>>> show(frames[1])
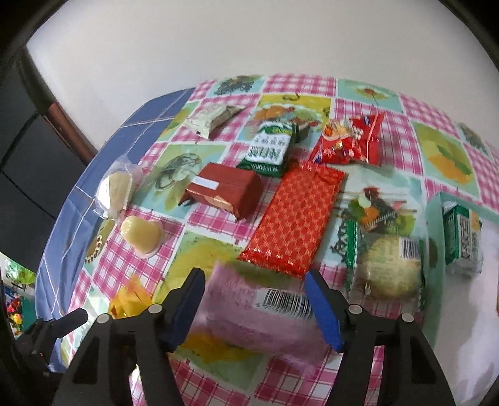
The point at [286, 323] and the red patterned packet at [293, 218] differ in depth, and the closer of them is the point at [286, 323].
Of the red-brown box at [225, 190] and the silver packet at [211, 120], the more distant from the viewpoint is the silver packet.
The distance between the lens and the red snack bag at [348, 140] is 0.149 m.
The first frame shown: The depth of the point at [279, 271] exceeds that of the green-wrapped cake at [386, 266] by 0.039 m.
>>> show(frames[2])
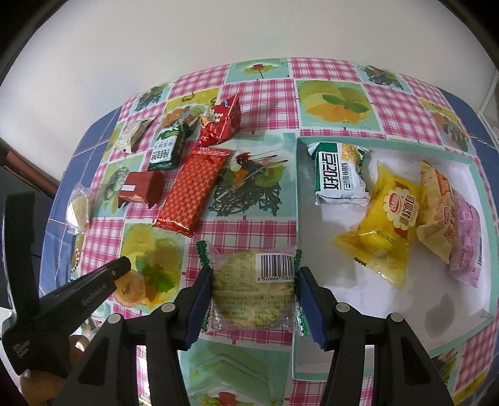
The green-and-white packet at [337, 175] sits 0.168 m from the camera.
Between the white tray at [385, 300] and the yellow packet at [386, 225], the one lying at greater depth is the white tray.
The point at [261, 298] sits 0.104 m from the camera.
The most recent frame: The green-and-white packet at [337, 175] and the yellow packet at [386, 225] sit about 0.068 m from each other.
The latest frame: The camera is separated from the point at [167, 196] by 0.238 m.
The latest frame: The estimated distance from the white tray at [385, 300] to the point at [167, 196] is 0.284 m.
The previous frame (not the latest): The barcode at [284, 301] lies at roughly 0.106 m from the camera.
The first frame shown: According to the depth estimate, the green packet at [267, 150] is 0.185 m from the camera.
